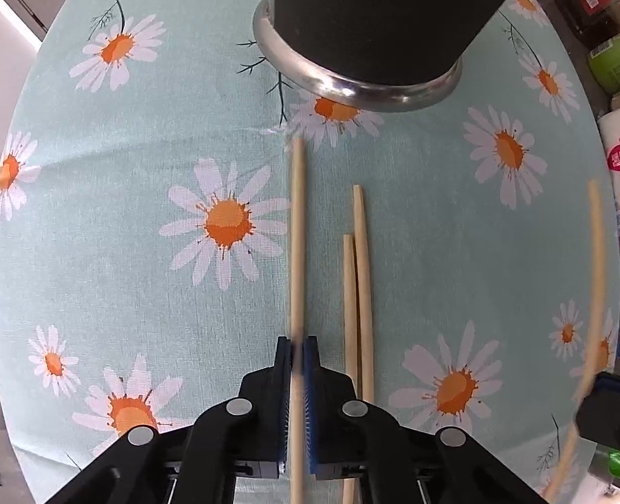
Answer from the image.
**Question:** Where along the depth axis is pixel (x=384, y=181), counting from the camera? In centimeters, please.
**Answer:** 13.7

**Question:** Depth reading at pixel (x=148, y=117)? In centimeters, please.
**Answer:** 12.9

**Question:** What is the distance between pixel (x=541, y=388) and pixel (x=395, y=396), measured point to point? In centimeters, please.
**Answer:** 10.1

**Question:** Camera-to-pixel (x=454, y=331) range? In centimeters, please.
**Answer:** 13.5

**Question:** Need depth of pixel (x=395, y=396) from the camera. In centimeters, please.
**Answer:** 12.9

